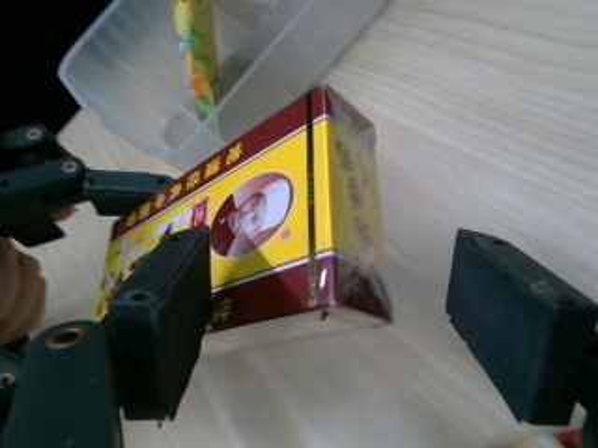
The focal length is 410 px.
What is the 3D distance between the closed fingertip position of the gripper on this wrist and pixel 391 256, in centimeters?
9.5

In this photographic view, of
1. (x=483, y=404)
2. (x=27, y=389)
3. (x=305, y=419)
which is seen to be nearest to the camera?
(x=27, y=389)

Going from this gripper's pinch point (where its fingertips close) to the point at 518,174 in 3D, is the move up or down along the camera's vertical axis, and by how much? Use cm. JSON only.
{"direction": "up", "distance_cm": 2.9}

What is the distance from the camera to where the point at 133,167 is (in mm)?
363

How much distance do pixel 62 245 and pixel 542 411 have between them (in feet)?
1.273

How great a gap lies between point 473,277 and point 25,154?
169 mm

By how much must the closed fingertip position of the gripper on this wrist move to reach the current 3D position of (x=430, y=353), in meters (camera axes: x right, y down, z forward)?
(0.048, 0.047, 0.057)

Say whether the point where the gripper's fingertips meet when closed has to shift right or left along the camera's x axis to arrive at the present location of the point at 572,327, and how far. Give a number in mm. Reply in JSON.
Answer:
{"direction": "right", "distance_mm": 37}

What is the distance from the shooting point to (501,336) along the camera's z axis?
79mm

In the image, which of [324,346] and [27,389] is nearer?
[27,389]

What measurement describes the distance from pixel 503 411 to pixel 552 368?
97 millimetres

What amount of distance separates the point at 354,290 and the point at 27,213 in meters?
0.135

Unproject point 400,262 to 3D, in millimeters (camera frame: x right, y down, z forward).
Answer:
(49, 18, 195)

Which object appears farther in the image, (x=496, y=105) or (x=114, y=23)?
(x=114, y=23)

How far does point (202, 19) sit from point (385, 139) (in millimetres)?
130

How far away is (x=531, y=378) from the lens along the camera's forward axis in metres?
0.071

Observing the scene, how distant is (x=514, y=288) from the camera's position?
74 millimetres

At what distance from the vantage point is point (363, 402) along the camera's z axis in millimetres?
174

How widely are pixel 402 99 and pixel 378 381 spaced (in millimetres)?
160

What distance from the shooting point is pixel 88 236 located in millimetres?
348

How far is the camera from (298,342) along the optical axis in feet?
0.663

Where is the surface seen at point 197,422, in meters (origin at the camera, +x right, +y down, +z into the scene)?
(-0.053, 0.103, 0.209)

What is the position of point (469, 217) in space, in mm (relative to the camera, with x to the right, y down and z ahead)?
(79, -3, 188)

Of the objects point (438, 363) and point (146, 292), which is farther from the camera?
point (438, 363)

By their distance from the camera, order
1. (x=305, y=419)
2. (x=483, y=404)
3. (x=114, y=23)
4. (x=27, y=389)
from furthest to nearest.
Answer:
(x=114, y=23) > (x=305, y=419) > (x=483, y=404) > (x=27, y=389)

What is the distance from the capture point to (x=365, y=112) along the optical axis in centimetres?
25.3

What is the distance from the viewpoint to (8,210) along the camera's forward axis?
0.152 metres
